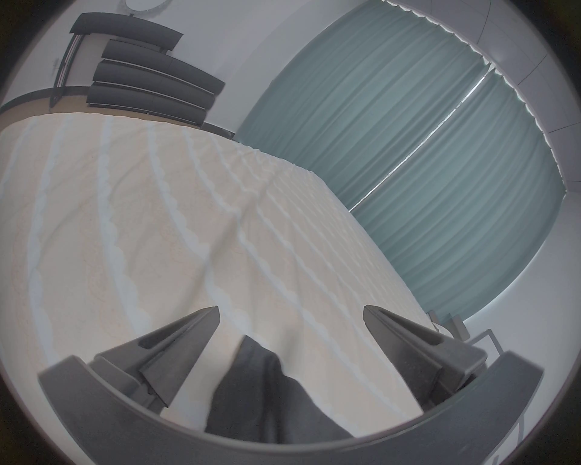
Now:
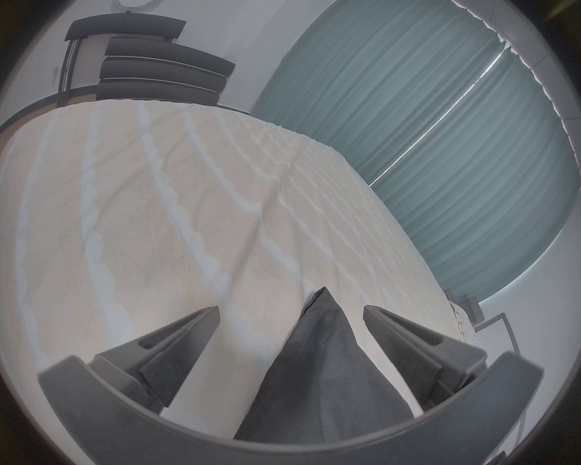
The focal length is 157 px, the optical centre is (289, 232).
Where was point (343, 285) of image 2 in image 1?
[309, 335]
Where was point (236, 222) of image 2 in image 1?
[178, 268]
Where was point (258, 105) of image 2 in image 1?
[244, 127]
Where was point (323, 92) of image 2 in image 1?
[307, 118]
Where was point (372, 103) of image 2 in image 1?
[355, 129]
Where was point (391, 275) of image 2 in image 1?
hidden
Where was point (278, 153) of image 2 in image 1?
[249, 180]
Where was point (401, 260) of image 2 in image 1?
[380, 290]
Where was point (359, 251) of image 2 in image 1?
[332, 289]
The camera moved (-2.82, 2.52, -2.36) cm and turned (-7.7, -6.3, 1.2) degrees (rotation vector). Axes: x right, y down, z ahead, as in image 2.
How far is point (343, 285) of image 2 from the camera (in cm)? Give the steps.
Same point in image 1: (309, 335)
Lens distortion: too large to triangulate
Depth by eye ≈ 19.7 cm
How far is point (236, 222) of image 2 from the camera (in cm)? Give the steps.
Same point in image 1: (178, 268)
Lens distortion: too large to triangulate
Depth by eye ≈ 15.0 cm
